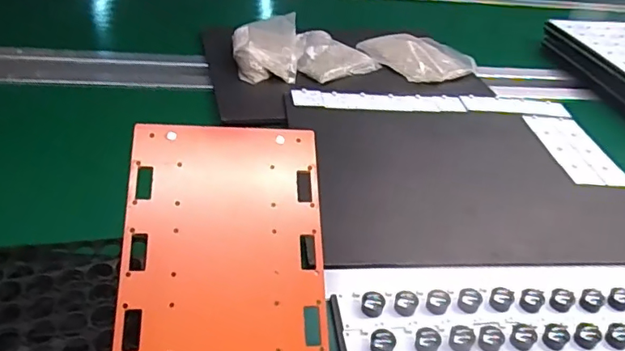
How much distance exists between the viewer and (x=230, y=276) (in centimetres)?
41.9

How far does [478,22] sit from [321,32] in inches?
26.71

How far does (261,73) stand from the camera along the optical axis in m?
0.867

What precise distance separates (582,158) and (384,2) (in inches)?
32.72

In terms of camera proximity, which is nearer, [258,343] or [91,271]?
[258,343]

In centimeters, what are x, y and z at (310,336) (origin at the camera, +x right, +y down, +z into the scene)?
(-0.2, 12.5, 40.9)

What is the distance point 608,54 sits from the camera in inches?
39.32

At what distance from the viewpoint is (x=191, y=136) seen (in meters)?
0.470

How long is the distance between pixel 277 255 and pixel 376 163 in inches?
11.51

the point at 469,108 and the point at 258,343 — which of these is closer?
the point at 258,343

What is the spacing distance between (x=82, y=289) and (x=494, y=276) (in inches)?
16.05

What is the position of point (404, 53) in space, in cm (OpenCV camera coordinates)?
(16.7, -22.1, 95.9)

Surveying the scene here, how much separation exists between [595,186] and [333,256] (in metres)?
0.418

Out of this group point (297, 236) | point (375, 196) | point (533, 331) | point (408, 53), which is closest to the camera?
point (297, 236)

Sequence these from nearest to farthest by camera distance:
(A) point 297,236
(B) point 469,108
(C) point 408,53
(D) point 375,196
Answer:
(A) point 297,236, (D) point 375,196, (B) point 469,108, (C) point 408,53

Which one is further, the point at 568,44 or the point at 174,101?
the point at 568,44

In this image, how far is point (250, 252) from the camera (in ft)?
1.412

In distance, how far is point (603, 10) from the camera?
5.874 feet

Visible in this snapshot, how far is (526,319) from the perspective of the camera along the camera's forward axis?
53.1cm

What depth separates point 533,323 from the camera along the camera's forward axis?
528mm

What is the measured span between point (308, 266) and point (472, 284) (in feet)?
0.699

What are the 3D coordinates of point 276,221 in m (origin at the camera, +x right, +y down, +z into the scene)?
(-0.031, 0.039, 0.447)

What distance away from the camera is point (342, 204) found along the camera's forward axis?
610mm
